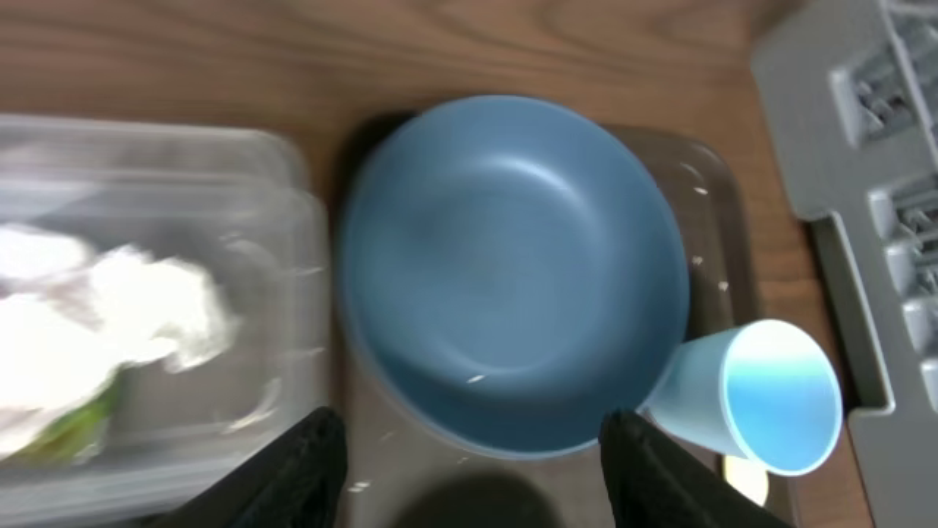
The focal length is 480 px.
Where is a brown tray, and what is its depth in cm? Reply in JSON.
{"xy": [412, 471], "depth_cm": 26.6}
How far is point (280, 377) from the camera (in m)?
0.257
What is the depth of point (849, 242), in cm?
34.6
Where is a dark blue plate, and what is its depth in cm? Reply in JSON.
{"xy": [513, 269], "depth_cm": 30.7}
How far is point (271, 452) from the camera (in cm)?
7.3
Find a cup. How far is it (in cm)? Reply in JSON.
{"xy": [743, 401], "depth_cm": 29.3}
